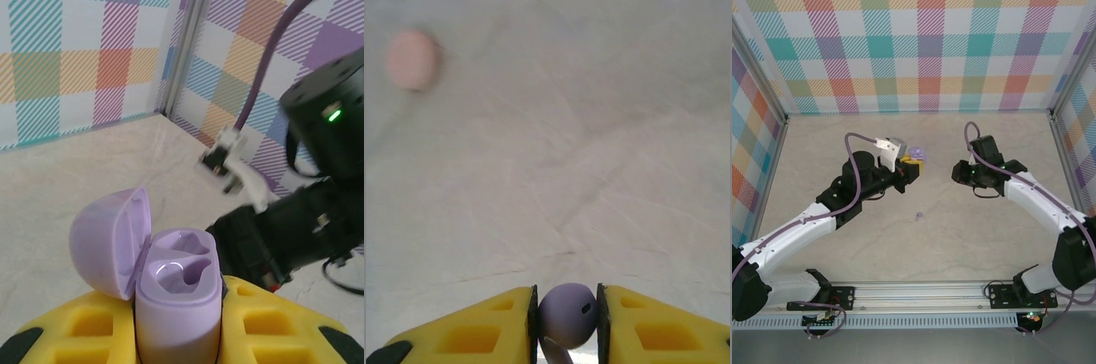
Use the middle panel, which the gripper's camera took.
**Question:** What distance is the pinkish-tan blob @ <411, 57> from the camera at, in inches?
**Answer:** 11

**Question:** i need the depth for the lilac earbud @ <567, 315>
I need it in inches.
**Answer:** 3

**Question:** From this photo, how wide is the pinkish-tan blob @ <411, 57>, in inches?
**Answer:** 2

